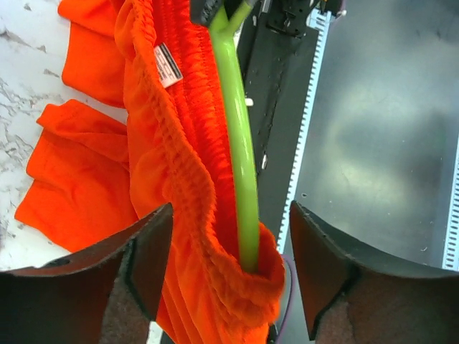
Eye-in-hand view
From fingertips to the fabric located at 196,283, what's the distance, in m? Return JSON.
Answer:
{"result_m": 0.057}
